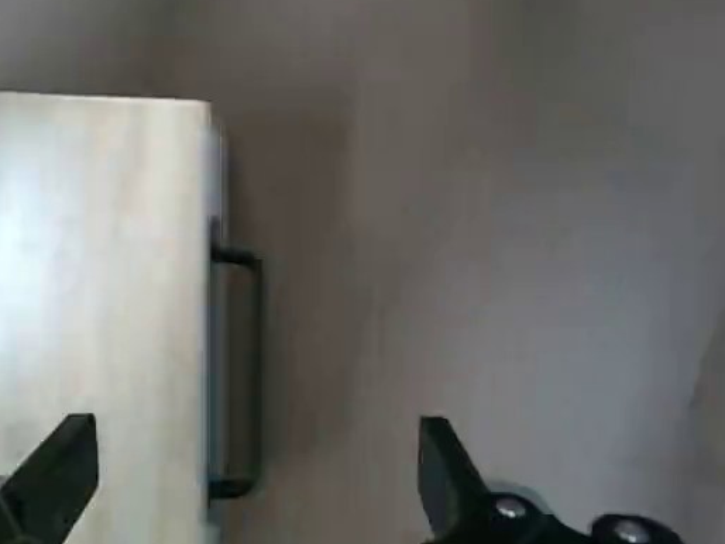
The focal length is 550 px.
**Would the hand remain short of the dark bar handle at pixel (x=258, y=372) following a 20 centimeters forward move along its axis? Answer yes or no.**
Yes.

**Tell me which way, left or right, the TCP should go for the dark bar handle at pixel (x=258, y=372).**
Left.

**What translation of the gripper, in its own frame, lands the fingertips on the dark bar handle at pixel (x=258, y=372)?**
2.7 centimeters to the left, 11.1 centimeters down and 34.0 centimeters forward.

